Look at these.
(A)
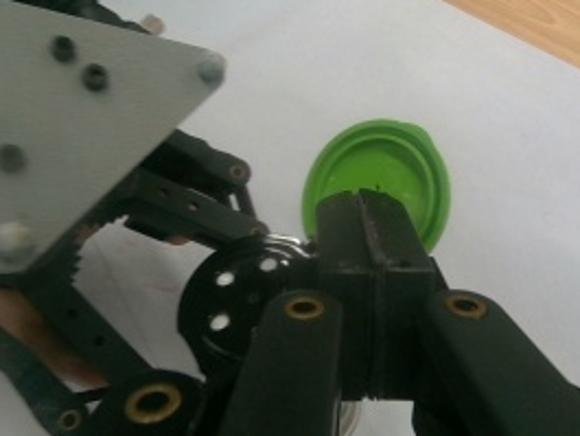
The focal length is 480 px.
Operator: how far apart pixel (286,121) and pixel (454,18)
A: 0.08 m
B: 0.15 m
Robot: B
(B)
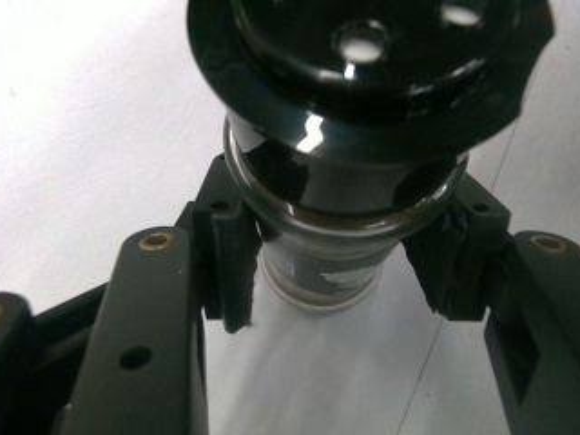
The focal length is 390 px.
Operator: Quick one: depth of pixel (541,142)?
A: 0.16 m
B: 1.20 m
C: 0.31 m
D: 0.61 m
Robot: A
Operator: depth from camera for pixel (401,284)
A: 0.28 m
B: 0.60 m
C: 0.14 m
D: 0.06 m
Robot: C
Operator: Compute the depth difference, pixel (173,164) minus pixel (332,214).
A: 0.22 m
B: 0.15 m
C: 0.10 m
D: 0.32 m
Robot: C
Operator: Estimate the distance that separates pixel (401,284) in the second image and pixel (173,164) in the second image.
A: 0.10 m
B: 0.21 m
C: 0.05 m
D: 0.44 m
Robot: A
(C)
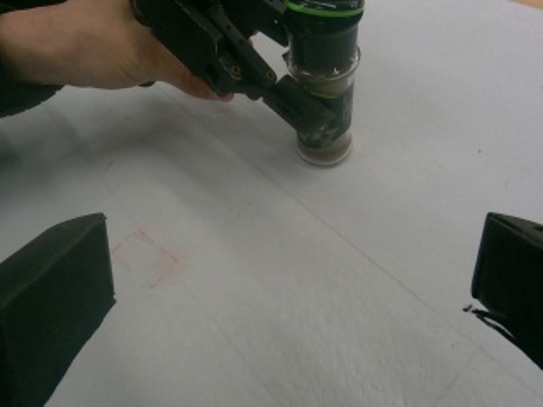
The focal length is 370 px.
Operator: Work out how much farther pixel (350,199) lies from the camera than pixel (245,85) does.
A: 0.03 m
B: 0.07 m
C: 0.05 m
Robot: C
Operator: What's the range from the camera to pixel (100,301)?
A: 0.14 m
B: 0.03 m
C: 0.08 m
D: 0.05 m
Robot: C
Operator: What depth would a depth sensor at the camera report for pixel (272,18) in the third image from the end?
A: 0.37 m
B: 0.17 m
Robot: A
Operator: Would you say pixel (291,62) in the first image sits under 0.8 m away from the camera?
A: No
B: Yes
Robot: B
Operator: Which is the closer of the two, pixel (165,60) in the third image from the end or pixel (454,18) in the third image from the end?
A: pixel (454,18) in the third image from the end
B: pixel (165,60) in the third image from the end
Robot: B
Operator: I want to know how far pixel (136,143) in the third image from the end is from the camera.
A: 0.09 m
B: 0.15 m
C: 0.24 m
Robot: A
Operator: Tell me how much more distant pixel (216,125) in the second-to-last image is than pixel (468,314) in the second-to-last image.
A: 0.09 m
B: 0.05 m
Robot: A
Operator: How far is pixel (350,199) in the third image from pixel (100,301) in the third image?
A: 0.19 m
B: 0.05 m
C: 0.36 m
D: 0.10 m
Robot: A
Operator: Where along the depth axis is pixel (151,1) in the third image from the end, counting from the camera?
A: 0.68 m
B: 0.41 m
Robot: B
